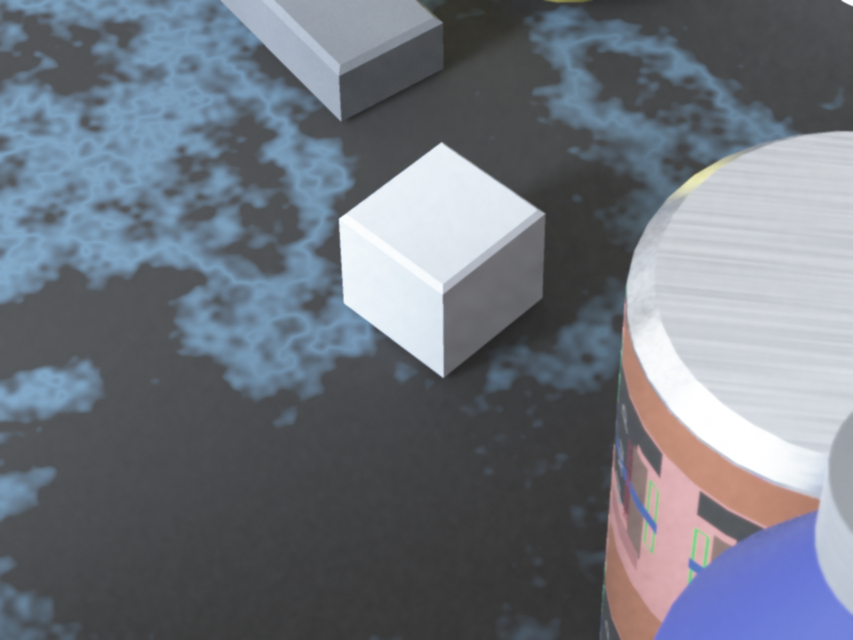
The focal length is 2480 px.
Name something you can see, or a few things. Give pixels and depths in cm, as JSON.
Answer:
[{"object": "block", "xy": [442, 258], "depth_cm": 48.7}]

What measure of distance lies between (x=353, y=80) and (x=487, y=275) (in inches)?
2.85

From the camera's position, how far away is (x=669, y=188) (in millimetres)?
537

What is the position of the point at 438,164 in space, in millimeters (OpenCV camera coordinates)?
(2, -31, 504)

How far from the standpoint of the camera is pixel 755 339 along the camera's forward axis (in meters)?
0.367

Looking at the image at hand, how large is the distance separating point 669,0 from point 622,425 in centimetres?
20.7

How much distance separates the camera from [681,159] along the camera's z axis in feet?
1.780

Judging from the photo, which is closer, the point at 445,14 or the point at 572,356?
the point at 572,356

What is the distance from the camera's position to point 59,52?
1.860ft

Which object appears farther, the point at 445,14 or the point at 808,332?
the point at 445,14

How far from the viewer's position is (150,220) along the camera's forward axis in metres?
0.533

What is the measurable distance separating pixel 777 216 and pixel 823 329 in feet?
0.076

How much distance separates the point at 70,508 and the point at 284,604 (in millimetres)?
48

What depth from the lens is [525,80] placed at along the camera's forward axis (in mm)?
559

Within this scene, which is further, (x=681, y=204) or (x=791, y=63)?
(x=791, y=63)

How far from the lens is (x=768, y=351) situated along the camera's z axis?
1.199ft

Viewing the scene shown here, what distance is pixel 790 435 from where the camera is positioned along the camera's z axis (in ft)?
1.166

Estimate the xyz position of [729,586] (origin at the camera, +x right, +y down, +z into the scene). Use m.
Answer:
(0.038, 0.034, 0.315)
